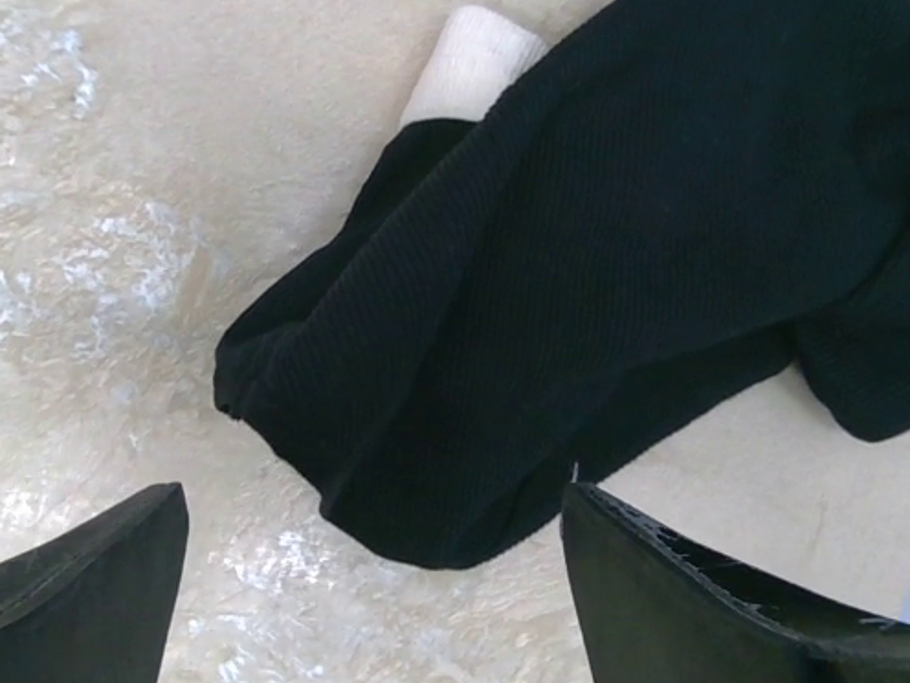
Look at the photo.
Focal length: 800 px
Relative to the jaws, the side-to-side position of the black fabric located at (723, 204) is 8.8 centimeters right.
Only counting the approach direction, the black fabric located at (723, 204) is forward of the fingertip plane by 7.8 centimeters.
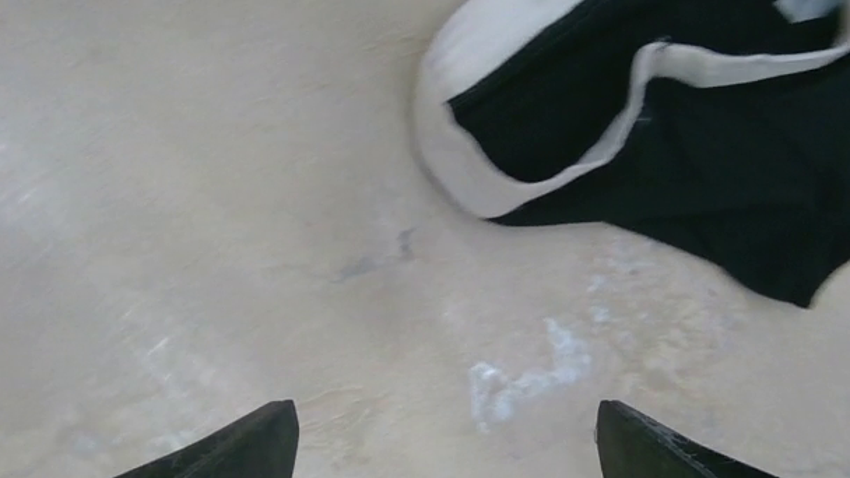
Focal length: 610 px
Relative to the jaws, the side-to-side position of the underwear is 8.8 centimeters right.
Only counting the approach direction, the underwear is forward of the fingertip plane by 15.8 centimeters.
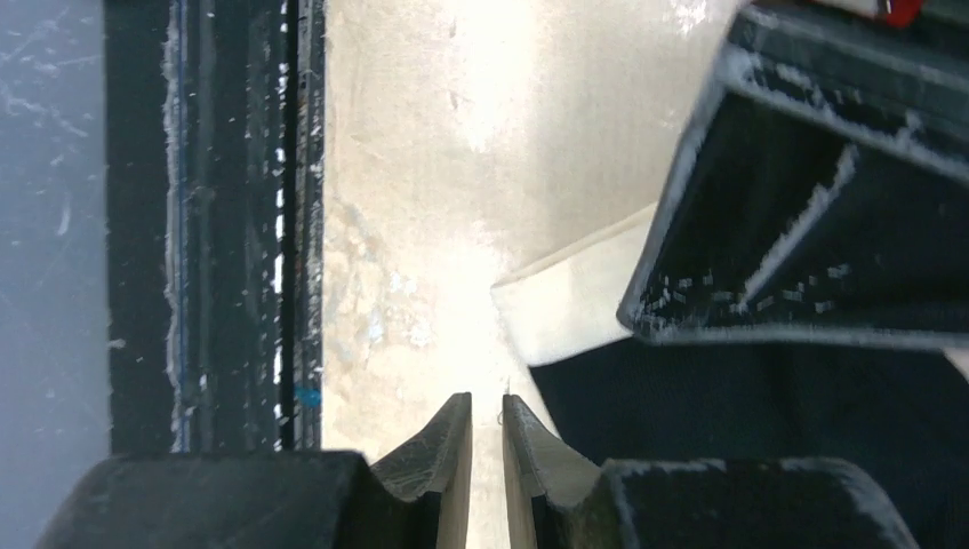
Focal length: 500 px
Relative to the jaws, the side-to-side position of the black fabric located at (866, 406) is 13.3 centimeters right.
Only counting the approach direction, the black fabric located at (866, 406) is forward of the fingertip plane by 1.1 centimeters.
